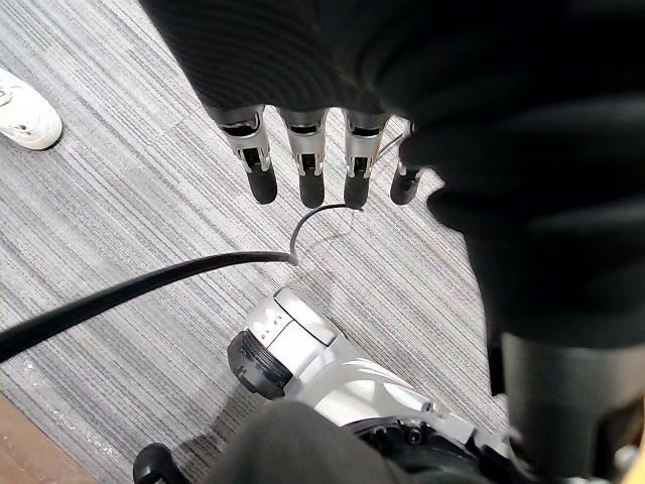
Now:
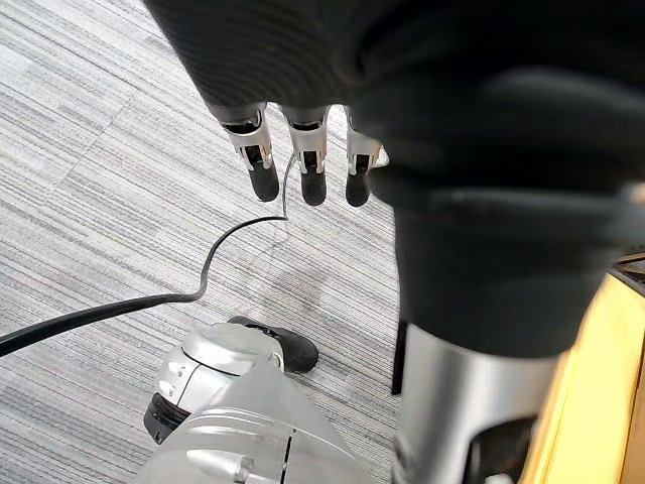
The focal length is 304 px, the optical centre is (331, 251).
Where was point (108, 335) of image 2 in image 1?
hidden
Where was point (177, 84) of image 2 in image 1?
hidden
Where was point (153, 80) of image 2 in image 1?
hidden
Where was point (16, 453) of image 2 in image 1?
[67, 354]
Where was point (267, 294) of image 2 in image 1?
[318, 279]
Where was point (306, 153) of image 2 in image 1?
on the gripper
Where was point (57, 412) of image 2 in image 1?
[113, 329]
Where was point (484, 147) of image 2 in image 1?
on the gripper
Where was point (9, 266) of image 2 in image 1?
[109, 191]
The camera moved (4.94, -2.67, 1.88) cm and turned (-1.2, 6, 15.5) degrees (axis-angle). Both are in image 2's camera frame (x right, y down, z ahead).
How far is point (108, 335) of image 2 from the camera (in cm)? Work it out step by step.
Same point in image 1: hidden, so can't triangulate
Depth by eye ≈ 52.6 cm
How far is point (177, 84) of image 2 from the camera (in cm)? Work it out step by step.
Same point in image 1: hidden, so can't triangulate
Depth by eye ≈ 62.5 cm
